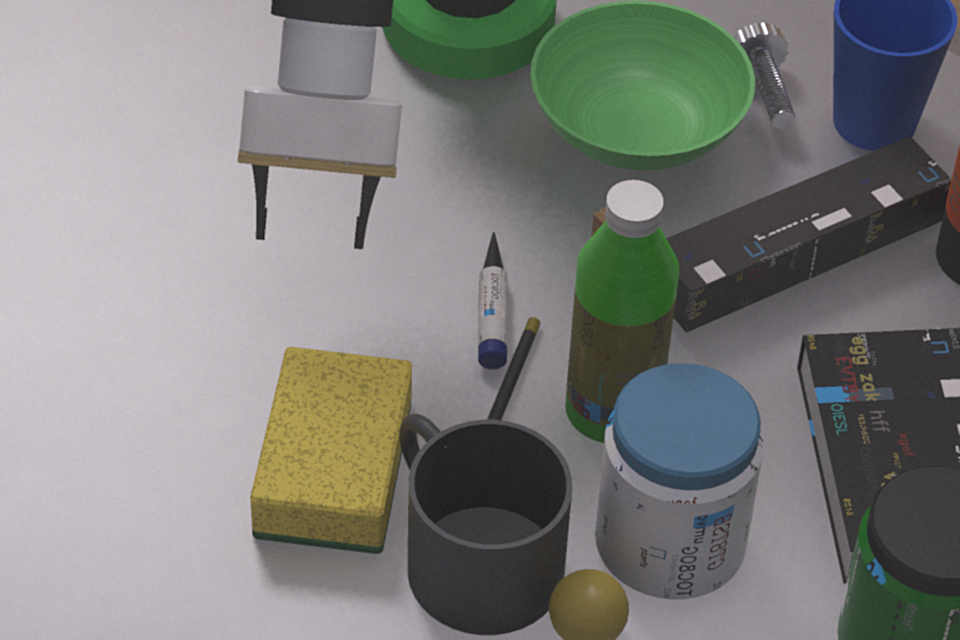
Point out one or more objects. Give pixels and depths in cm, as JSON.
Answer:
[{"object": "bolt", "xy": [765, 66], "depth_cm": 170.4}, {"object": "jar", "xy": [678, 481], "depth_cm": 137.9}]

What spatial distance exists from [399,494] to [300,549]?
6.7cm

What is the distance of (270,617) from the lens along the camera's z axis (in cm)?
144.2

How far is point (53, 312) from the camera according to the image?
158.2cm

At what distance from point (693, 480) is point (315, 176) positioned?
395mm

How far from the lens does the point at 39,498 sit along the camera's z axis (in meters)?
1.491

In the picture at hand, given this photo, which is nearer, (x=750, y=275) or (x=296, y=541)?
(x=296, y=541)

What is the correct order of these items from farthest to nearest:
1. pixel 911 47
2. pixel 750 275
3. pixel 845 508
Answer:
pixel 911 47 → pixel 750 275 → pixel 845 508

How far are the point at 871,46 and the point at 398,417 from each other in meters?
0.427

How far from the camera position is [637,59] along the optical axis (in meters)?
1.722

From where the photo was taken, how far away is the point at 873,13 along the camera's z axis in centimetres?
168.1

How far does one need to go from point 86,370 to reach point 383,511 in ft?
0.717

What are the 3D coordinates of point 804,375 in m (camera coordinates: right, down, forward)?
(0.189, 0.032, 1.559)

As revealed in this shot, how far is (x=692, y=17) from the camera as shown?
1.706m

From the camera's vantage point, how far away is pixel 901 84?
1637 mm

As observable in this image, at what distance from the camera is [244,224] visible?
1634 mm

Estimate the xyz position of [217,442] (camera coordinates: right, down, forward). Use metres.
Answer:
(-0.149, 0.070, 1.521)
